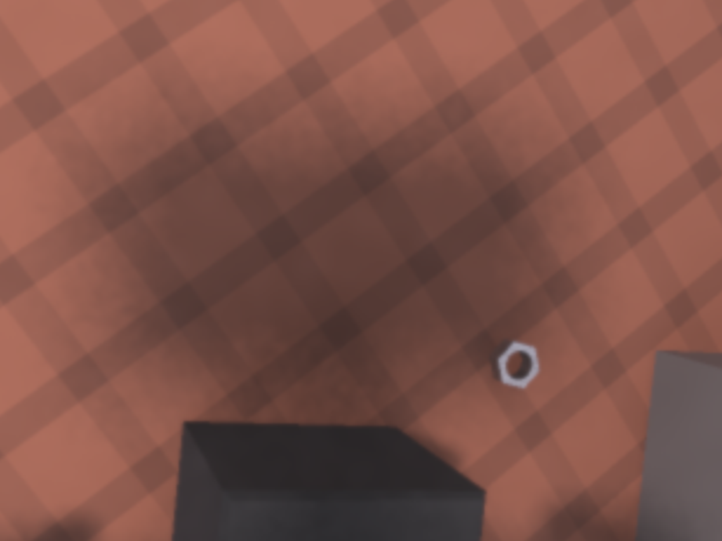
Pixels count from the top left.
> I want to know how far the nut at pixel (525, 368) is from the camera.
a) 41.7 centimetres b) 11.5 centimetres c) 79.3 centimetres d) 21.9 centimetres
d) 21.9 centimetres
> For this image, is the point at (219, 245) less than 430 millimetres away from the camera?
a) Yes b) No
a) Yes
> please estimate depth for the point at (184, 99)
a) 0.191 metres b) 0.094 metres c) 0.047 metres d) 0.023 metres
a) 0.191 metres
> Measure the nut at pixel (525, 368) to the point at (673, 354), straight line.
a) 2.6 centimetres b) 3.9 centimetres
b) 3.9 centimetres
